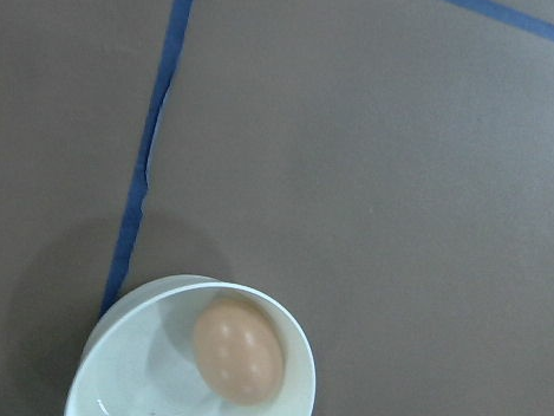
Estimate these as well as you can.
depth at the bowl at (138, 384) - 29 cm
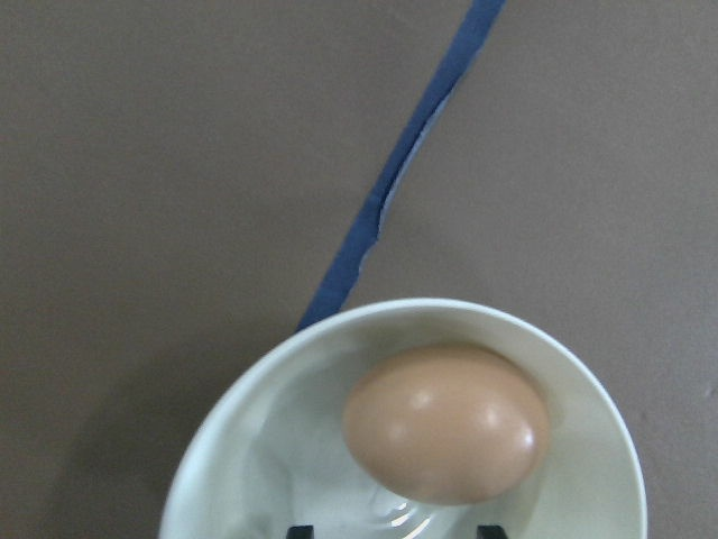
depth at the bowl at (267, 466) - 16 cm
